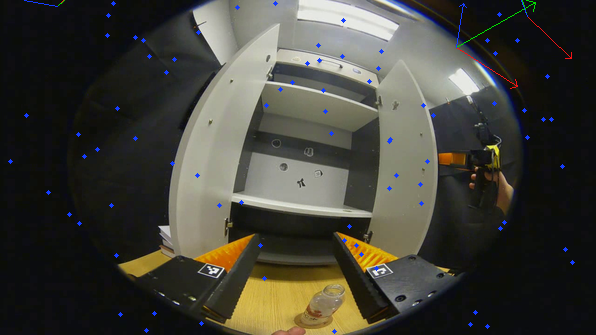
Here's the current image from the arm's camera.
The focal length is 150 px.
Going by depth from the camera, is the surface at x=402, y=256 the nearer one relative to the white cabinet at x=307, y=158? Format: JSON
{"result": true}
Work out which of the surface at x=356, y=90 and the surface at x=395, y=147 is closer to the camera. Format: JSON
{"result": "surface at x=395, y=147"}
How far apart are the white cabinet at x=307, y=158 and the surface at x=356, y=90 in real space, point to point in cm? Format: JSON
{"result_cm": 45.1}
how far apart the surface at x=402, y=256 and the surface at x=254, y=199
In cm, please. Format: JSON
{"result_cm": 46.2}
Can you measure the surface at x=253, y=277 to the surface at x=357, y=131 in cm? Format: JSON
{"result_cm": 84.9}
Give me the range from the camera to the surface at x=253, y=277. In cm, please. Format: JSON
{"result_cm": 37.4}
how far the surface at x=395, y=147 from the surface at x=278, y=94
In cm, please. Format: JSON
{"result_cm": 47.3}
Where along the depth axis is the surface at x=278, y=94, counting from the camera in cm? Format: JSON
{"result_cm": 51.0}
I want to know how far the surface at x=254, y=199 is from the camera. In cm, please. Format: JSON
{"result_cm": 42.3}
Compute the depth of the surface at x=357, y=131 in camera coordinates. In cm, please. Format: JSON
{"result_cm": 68.1}
